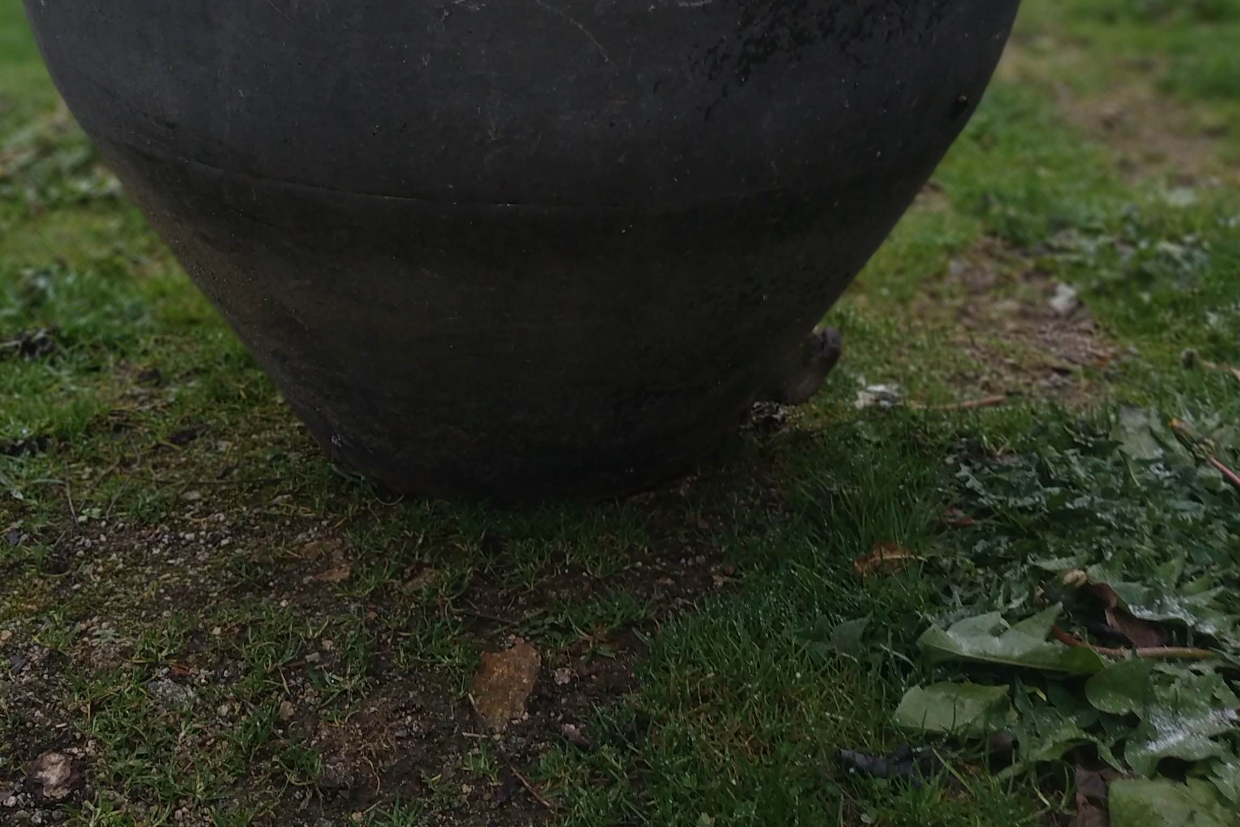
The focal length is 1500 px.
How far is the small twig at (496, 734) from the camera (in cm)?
105.2
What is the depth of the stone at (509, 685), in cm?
113.1
